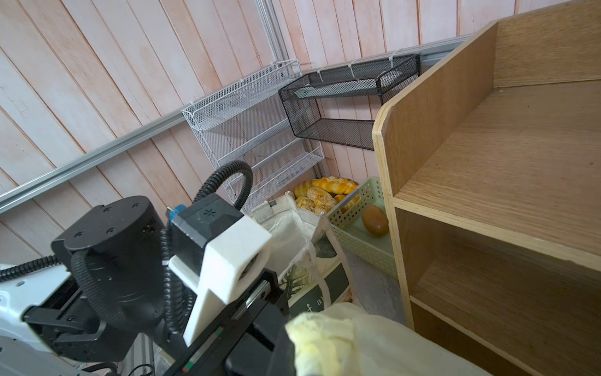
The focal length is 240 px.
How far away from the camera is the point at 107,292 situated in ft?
0.514

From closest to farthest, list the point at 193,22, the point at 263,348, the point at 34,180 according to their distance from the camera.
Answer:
the point at 263,348 → the point at 34,180 → the point at 193,22

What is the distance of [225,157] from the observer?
675 millimetres

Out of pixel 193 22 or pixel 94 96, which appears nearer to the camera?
pixel 94 96

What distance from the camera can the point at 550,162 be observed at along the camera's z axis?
0.202 metres

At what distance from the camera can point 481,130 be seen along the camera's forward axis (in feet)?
0.888

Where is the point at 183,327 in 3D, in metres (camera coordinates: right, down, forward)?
(-0.076, 0.084, 0.149)

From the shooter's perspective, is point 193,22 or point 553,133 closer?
point 553,133

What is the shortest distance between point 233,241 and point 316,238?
0.263 m

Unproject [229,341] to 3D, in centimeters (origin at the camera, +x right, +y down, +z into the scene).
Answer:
(-4.5, 9.0, 14.6)

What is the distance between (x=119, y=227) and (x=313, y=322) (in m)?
0.143

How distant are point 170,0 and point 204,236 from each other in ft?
2.381

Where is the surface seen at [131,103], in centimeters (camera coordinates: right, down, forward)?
(-42.7, -20.1, 58.9)

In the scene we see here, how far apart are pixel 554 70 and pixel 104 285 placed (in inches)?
19.26

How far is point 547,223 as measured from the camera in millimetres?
163

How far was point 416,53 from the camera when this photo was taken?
0.428 meters

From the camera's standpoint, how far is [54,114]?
1.697ft

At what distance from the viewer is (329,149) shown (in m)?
0.859

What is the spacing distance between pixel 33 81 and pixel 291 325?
745 mm

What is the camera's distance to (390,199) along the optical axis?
0.239 metres

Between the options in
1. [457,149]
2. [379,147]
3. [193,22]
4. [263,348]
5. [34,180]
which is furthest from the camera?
[193,22]

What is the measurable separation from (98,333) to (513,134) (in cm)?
41.1

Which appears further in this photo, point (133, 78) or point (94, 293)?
point (133, 78)
